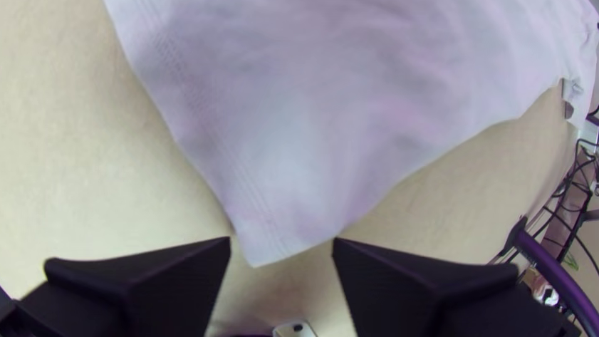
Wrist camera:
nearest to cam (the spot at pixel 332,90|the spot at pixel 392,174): the spot at pixel 332,90
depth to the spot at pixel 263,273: 136 millimetres
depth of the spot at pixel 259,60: 89 millimetres
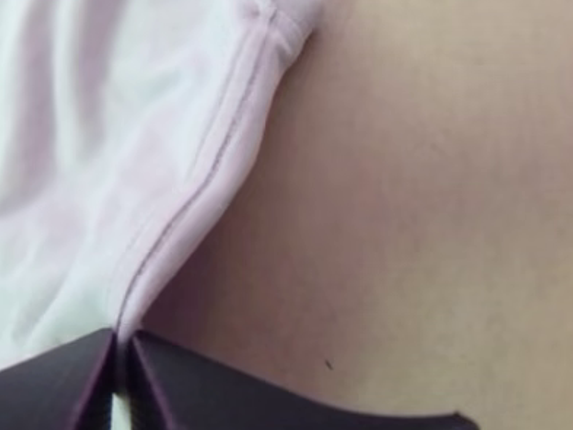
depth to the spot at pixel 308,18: 176 millimetres
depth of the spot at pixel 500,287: 166 millimetres
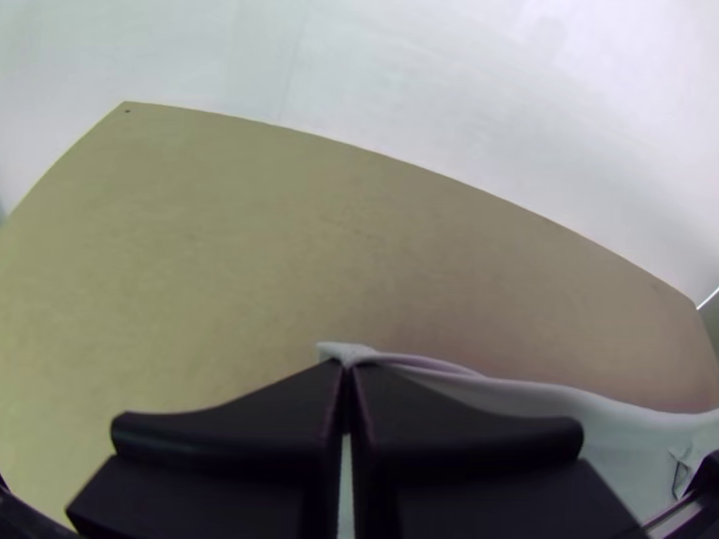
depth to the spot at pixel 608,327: 332 millimetres
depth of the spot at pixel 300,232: 268 millimetres
